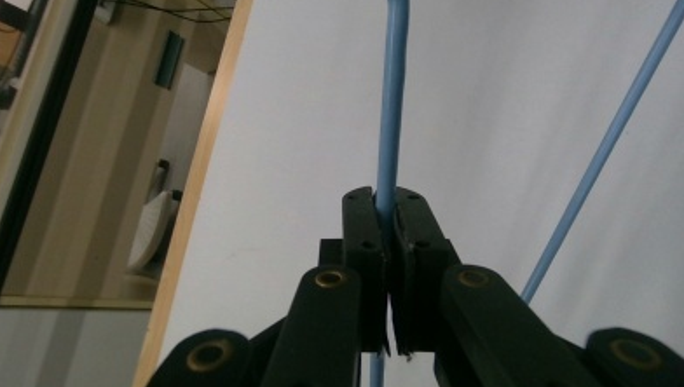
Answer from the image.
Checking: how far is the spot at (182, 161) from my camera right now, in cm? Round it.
around 190 cm
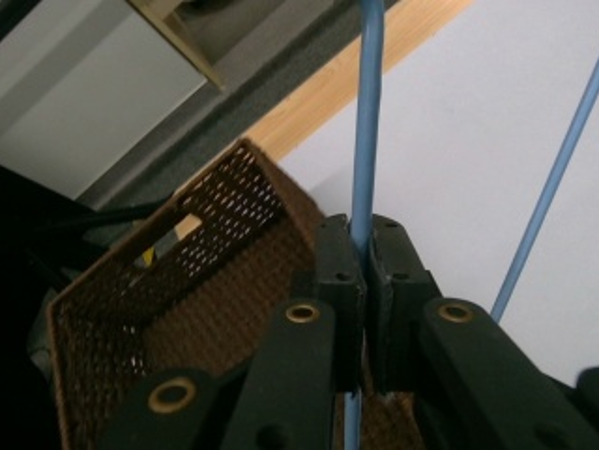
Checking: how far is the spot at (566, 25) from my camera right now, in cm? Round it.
around 38 cm
